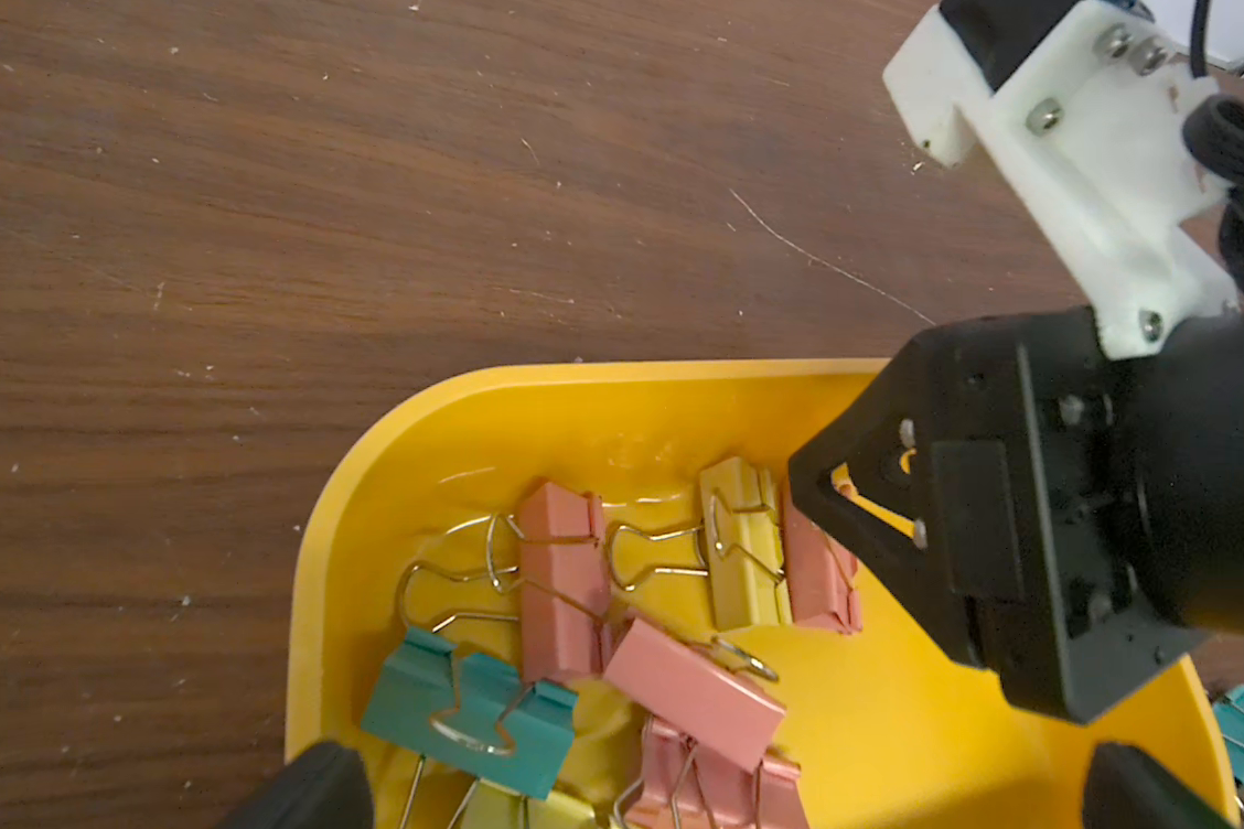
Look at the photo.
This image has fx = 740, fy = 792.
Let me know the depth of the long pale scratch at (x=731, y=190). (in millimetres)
about 346mm

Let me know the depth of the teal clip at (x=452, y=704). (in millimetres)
about 190mm

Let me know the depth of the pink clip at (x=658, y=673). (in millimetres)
about 209mm

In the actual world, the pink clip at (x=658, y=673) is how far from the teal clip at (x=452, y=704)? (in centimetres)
about 5cm

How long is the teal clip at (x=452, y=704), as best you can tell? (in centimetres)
about 5cm

